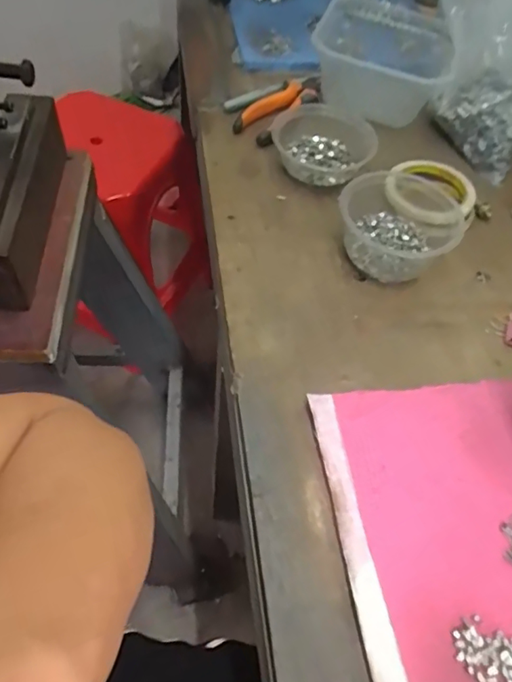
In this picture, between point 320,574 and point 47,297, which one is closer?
point 320,574

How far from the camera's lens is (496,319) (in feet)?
1.662

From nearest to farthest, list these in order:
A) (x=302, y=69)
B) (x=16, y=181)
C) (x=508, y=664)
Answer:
(x=508, y=664) < (x=16, y=181) < (x=302, y=69)

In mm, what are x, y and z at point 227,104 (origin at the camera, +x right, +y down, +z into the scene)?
(-34, -289, 652)

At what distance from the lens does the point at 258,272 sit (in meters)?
0.520

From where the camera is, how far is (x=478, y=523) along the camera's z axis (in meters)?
0.389

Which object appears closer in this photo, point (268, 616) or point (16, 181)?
point (268, 616)

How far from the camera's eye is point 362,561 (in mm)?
368

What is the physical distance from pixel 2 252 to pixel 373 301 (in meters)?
0.340

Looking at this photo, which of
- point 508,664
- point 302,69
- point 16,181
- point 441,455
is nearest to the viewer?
point 508,664

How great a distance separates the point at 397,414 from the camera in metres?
0.432

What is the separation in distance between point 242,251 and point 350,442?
8.75 inches

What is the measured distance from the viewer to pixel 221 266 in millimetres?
514

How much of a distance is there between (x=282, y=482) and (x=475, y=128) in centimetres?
47.2

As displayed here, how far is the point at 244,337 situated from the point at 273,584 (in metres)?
0.204

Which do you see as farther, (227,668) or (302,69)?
(302,69)

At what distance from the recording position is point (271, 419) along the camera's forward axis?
433 millimetres

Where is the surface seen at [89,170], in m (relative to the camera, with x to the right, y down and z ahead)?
(-0.205, -0.209, 0.655)

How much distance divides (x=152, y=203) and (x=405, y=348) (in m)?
0.673

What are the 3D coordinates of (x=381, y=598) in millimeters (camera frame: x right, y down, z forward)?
(83, 171, 354)

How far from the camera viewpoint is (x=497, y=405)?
1.472 feet

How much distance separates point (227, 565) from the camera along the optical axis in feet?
3.315

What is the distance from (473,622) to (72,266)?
0.472 meters
